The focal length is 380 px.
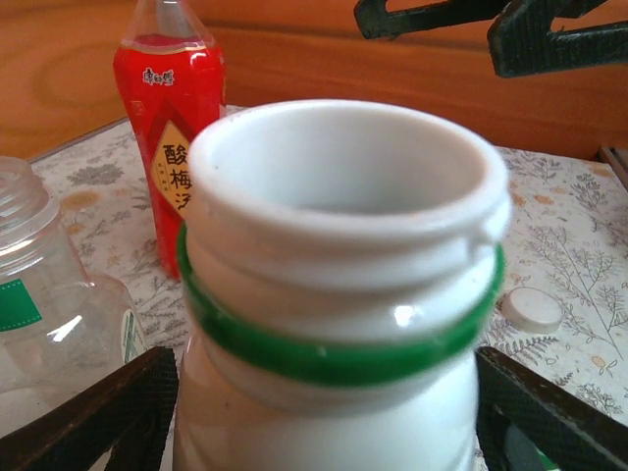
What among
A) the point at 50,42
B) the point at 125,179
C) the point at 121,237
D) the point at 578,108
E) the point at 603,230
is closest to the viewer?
the point at 121,237

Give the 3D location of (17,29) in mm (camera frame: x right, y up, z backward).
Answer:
(-371, 256, -474)

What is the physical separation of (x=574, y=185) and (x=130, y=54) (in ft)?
1.646

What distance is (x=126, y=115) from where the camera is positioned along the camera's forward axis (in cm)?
66.1

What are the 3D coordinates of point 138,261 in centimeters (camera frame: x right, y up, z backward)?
(-15.2, -2.3, -33.0)

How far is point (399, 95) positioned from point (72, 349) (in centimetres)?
60.2

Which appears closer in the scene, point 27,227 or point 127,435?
point 127,435

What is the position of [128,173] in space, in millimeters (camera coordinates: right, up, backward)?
(-226, 74, -461)

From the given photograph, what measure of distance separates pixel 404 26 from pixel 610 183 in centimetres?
45.1

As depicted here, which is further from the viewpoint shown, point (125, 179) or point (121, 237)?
point (125, 179)

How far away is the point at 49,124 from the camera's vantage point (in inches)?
21.19

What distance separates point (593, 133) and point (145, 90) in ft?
2.042

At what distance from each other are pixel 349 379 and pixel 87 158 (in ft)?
1.774

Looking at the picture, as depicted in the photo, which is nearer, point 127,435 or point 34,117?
point 127,435

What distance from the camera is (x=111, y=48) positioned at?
605mm

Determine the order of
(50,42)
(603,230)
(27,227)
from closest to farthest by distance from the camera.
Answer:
(27,227) → (603,230) → (50,42)

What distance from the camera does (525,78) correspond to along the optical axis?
55.4 cm

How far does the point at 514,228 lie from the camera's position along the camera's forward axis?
0.391 meters

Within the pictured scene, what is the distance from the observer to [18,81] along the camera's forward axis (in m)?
0.489

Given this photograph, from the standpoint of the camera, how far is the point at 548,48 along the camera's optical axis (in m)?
0.102

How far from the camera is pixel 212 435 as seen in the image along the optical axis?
65 millimetres

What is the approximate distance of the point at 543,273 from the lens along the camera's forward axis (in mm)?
335

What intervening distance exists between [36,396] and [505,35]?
0.617ft
